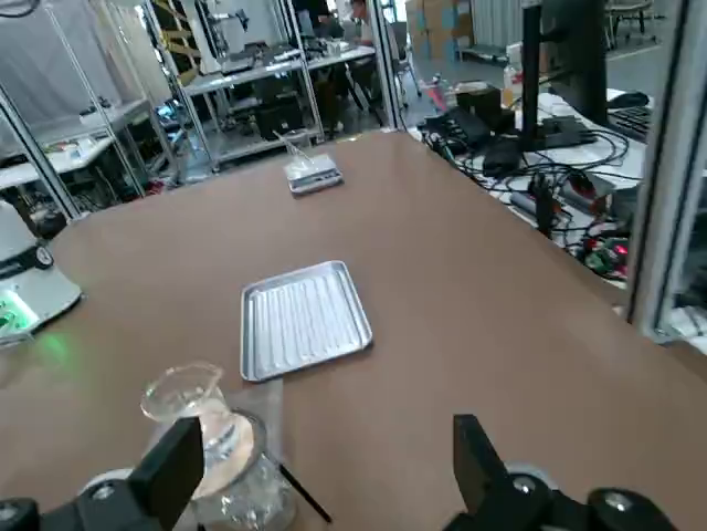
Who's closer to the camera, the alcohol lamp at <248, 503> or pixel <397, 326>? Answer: The alcohol lamp at <248, 503>
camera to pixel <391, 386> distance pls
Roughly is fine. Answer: 55 centimeters
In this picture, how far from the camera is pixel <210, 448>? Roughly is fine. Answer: 36 centimeters
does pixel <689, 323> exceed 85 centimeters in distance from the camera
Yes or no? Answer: No
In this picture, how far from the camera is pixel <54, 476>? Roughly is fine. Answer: 54 centimeters
